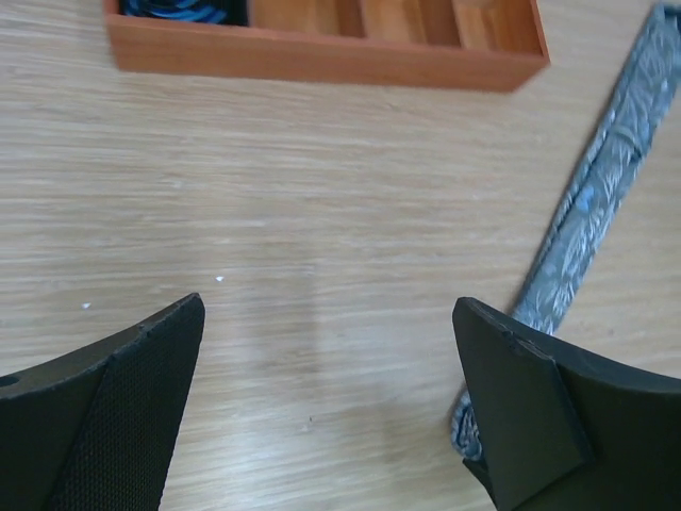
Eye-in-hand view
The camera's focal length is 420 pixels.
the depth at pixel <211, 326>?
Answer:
roughly 27.8 centimeters
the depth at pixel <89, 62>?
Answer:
roughly 28.6 centimeters
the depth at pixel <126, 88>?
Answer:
roughly 29.0 centimeters
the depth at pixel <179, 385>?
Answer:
roughly 12.6 centimeters
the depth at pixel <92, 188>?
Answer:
roughly 27.0 centimeters
